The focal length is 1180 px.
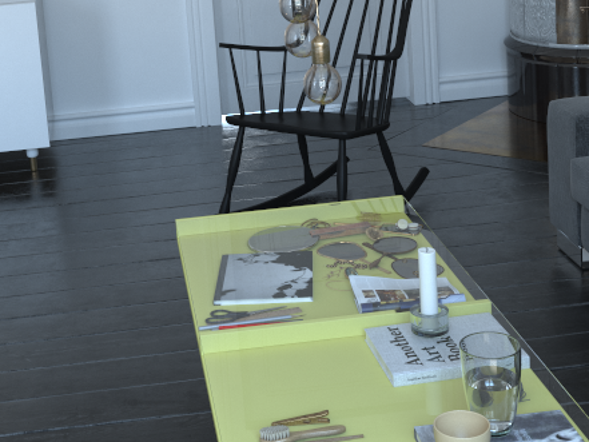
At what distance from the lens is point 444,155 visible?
4.84 meters

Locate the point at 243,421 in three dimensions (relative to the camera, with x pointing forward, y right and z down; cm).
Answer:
(1001, -43, 160)

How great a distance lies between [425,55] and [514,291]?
7.37ft

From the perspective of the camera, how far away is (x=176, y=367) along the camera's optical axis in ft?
10.5

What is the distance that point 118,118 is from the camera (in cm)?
543

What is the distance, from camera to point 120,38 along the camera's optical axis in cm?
532

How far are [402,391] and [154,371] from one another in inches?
306

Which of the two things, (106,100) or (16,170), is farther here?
(106,100)

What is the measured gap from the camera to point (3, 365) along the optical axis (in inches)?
128

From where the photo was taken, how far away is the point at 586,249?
3.56 meters

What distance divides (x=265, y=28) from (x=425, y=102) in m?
0.84

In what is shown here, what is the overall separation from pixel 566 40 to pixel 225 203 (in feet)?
5.96

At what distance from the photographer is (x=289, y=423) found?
10.2 meters

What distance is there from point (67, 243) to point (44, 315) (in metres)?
0.60

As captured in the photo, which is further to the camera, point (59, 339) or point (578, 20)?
point (578, 20)

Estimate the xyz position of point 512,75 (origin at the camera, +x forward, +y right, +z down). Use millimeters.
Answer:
(5321, 976, -654)

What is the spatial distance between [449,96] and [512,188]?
1.33 m

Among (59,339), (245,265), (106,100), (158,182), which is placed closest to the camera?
(59,339)

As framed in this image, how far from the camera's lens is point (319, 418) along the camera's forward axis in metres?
10.4

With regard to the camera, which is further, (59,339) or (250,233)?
(250,233)

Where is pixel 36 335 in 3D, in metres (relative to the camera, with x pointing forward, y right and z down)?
(3.42, -0.74, 0.32)

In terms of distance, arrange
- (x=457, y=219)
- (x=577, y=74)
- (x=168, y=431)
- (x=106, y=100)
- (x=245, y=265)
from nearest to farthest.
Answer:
(x=168, y=431) < (x=457, y=219) < (x=577, y=74) < (x=106, y=100) < (x=245, y=265)

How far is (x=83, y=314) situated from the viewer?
3.54 metres
